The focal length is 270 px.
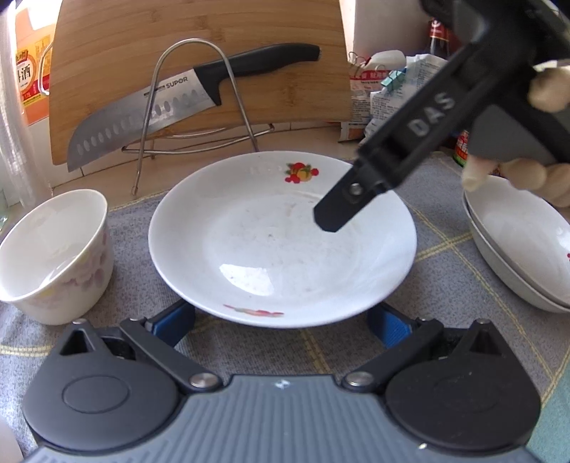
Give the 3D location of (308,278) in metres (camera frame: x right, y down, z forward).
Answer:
(0.017, 0.025, 0.165)

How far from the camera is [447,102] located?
6.8cm

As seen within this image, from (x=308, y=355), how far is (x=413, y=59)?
374 millimetres

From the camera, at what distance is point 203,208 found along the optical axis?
0.202 m

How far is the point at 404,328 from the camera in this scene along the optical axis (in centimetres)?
9.5

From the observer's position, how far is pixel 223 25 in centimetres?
20.7

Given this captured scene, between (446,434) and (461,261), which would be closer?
(446,434)

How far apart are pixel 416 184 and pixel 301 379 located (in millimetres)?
271

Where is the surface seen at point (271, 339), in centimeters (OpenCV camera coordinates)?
(-0.6, 5.5, 13.7)

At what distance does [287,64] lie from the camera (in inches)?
8.96

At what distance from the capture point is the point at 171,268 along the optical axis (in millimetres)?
139

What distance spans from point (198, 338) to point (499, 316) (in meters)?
0.204

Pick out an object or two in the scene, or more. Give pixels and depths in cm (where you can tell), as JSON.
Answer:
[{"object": "floral bowl", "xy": [53, 256]}, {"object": "knife", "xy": [191, 95], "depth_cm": 22.2}, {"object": "cutting board", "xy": [190, 24], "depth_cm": 19.8}]

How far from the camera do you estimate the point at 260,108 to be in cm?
25.1

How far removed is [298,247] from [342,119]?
7.07 inches

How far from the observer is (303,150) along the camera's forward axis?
0.327m

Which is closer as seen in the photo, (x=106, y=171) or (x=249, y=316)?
(x=249, y=316)

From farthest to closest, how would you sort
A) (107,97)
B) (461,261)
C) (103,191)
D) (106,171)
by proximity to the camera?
(106,171)
(103,191)
(107,97)
(461,261)
